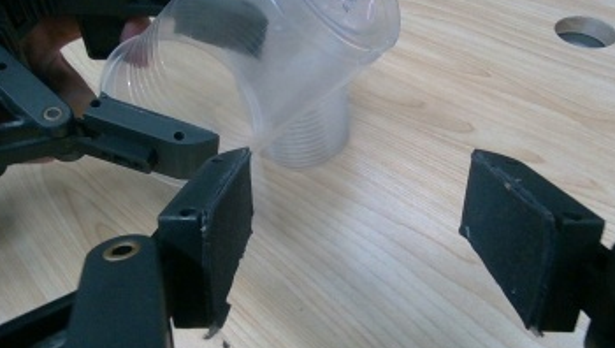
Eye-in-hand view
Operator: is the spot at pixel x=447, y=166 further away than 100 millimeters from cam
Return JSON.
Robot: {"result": true}
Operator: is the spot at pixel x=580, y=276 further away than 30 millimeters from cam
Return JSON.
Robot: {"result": true}
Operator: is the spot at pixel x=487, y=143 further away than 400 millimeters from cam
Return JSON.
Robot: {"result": false}
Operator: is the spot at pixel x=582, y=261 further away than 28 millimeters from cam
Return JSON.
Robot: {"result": true}
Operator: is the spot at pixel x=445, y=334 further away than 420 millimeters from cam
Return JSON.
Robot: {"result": false}
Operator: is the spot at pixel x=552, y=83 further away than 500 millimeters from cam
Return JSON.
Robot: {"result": false}
